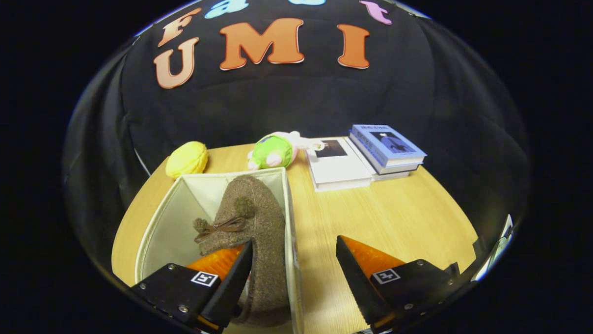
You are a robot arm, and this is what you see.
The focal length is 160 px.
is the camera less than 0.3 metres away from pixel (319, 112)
nope

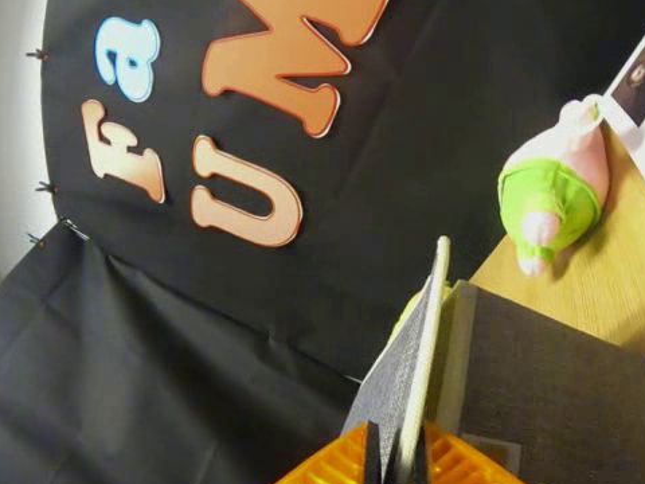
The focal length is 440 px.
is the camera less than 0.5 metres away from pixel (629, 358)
yep

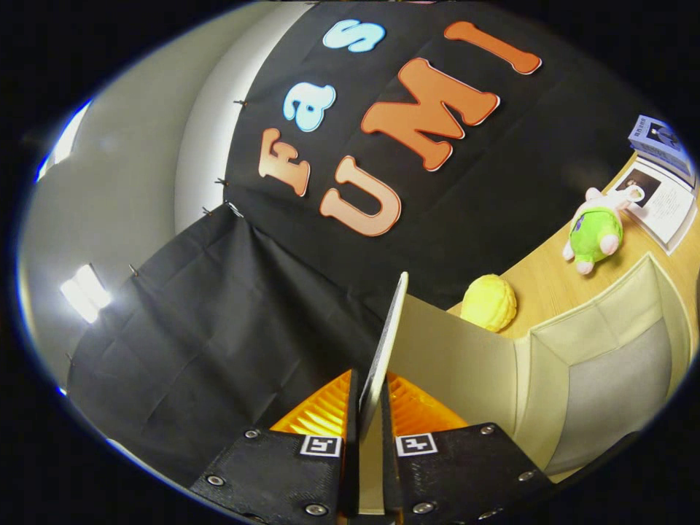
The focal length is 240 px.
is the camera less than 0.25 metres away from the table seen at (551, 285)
nope

